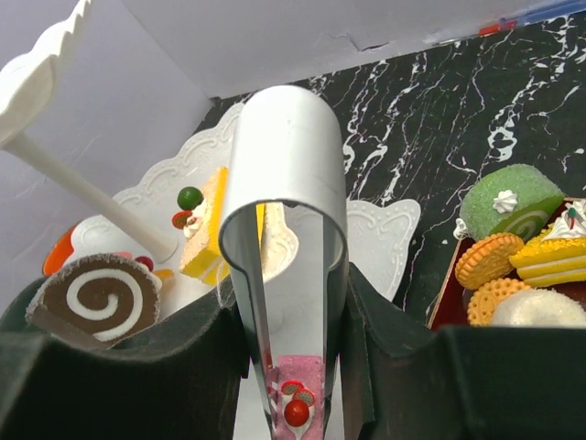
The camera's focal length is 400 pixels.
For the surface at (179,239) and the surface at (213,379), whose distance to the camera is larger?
The surface at (179,239)

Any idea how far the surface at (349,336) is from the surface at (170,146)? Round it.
75 centimetres

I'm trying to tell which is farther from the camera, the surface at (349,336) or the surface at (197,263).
The surface at (197,263)

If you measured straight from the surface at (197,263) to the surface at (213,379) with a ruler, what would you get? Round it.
12 centimetres

